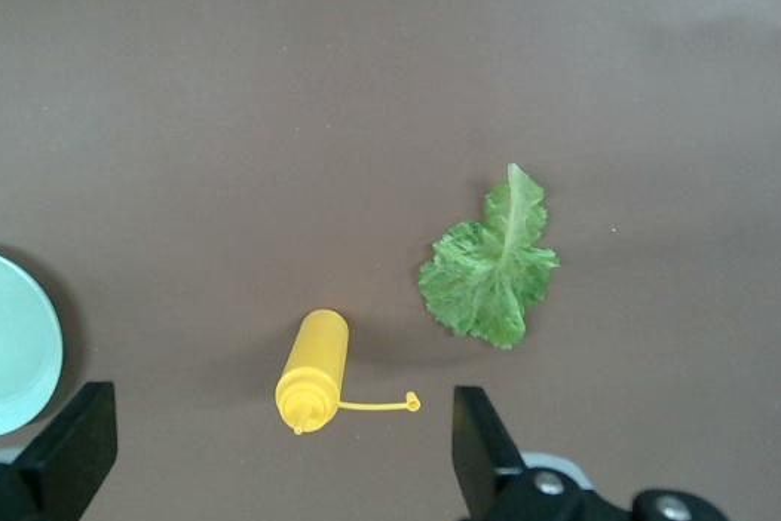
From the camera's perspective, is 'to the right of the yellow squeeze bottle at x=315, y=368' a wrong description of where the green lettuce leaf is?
no
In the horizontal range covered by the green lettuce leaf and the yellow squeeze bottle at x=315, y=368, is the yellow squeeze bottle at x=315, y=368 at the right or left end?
left
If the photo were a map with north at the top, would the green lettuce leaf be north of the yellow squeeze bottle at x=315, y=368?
yes
